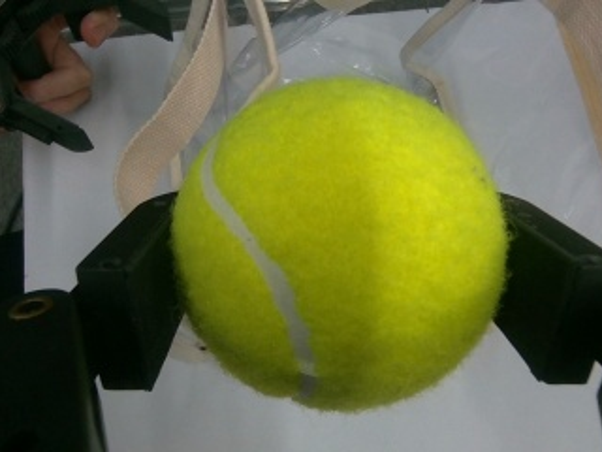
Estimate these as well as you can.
point column 552, row 209-point column 394, row 132 closer to camera:
point column 394, row 132
more distant: point column 273, row 275 or point column 76, row 193:
point column 76, row 193
point column 316, row 217 range from camera (centimeters):
6.8
